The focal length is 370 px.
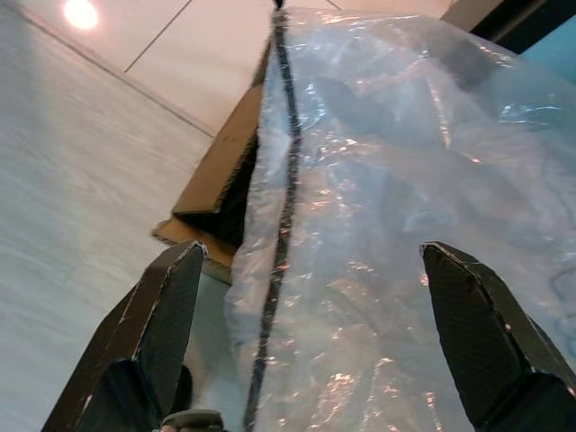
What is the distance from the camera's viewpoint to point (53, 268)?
1.868 feet

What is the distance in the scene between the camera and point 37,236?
1.896 feet

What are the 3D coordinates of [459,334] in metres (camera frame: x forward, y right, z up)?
(0.090, 0.042, -0.029)

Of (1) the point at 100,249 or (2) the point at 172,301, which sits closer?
(2) the point at 172,301

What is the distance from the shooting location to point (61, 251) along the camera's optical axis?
582 mm

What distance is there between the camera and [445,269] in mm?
100

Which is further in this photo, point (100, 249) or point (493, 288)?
point (100, 249)

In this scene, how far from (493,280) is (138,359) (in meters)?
0.079

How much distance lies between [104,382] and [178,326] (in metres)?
0.024

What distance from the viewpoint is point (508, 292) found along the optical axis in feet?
0.272

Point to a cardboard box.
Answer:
(220, 171)

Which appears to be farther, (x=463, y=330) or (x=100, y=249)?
(x=100, y=249)

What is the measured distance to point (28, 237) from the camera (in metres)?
0.574

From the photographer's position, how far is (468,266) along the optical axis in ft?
0.296

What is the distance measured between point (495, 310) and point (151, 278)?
0.076 metres

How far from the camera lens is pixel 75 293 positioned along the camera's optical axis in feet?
1.862

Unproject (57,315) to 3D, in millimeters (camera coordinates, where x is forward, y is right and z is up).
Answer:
(550, -351, -151)
